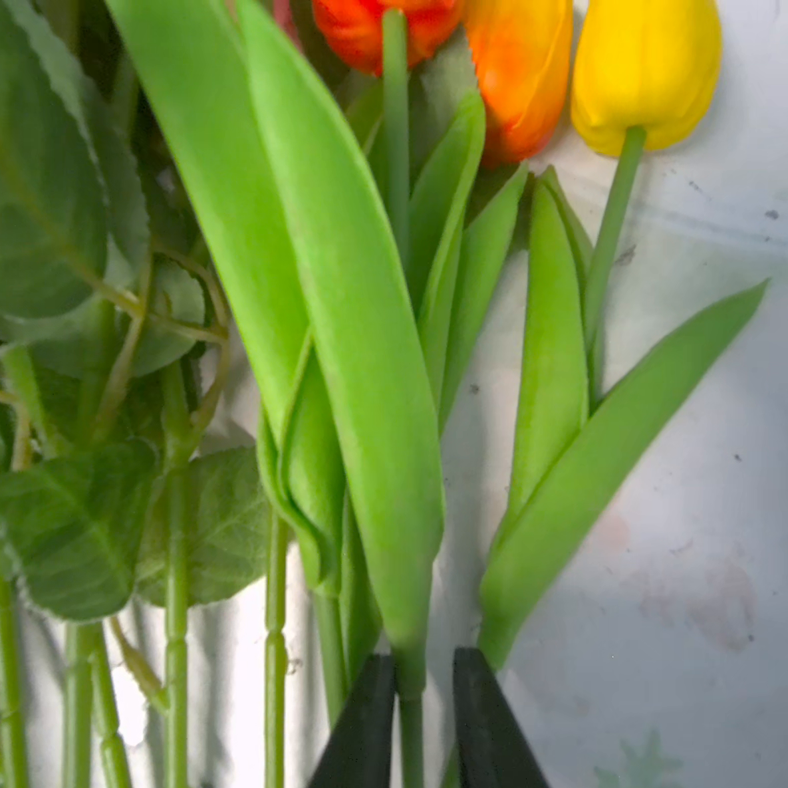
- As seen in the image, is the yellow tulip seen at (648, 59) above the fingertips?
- Yes.
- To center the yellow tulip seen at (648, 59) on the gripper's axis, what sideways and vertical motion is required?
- Shift it 5.4 cm to the right and 11.0 cm up.
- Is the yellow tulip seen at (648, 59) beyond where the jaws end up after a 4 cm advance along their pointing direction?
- Yes.
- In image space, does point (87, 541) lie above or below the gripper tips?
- In the frame, point (87, 541) is above the gripper tips.
